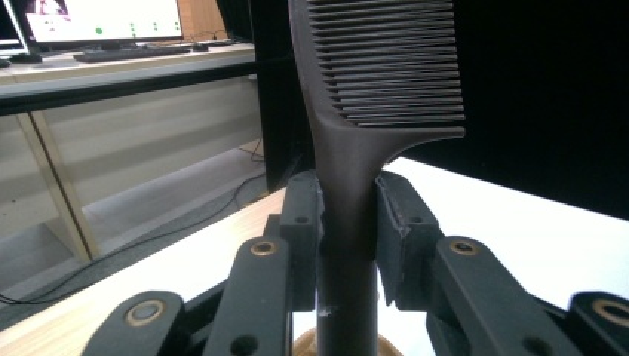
**If I'm looking through this camera, how far away is the black comb near (371, 111)?**
About 0.08 m.

**So how far away from us is the point at (327, 270) in this picture?**
It's roughly 0.09 m from the lens.

**nearer the camera? the point at (233, 120) or the point at (89, 248)**
Pretty sure it's the point at (89, 248).

**How far back from the lens is the point at (242, 54)?**
Looks like 1.45 m.

**Estimate the distance that separates the point at (242, 54) and the black comb near (371, 111).**
Around 1.51 m, point to point.

**Which has more distance from the camera: the point at (288, 150) or the point at (251, 184)?**
The point at (251, 184) is the farther one.

**How far away from the viewer does the point at (106, 162) sit?**
It's 1.20 m away.

**Please compute the straight-line distance between the point at (233, 120) and the point at (251, 184).**
It's about 0.41 m.

